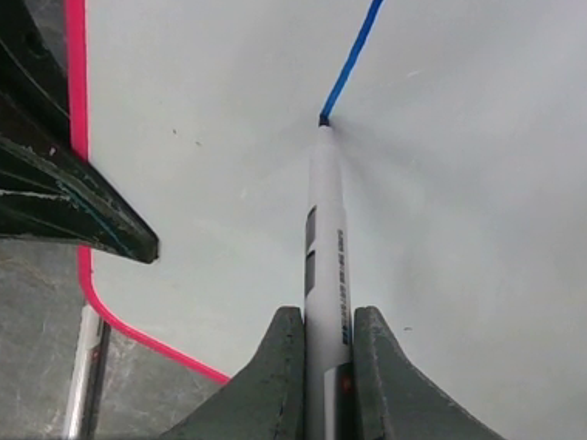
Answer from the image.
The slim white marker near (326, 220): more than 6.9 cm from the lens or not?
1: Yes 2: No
1
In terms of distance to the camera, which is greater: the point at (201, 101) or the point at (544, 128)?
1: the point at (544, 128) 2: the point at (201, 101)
2
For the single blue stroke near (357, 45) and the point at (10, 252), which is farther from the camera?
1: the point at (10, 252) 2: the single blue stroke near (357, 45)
1
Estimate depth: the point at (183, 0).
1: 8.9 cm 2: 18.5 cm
2
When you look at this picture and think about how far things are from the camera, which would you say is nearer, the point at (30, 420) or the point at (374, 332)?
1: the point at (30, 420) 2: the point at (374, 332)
2
